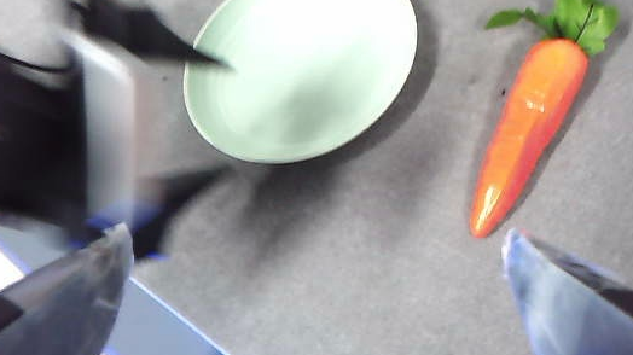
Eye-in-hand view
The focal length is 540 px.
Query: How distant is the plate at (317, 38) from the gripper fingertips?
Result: 14.1 inches.
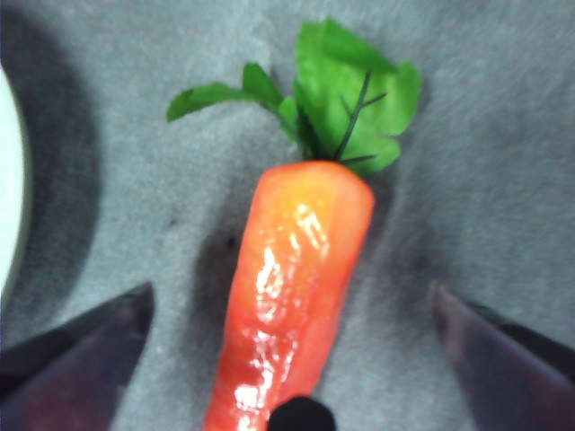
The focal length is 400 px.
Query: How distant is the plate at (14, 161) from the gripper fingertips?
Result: 4.2 inches.
